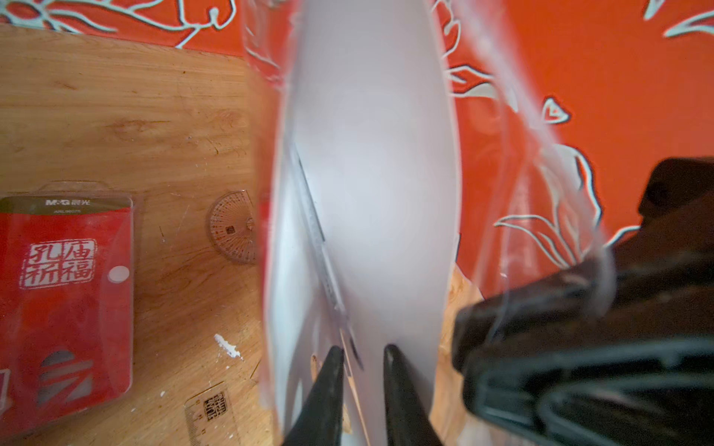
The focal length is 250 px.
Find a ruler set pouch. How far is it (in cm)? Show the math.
Pixel: (65, 233)
Edges: (67, 183), (67, 414)
Size in the image = 414 − 183 = 231 px
Physical size ≈ 18.0 cm
Distance from the camera = focal length × physical size / size in the image = 250 × 18.0 / 231 = 19.5 cm
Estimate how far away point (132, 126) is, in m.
0.29
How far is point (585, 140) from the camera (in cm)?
37.3
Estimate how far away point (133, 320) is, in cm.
20.4
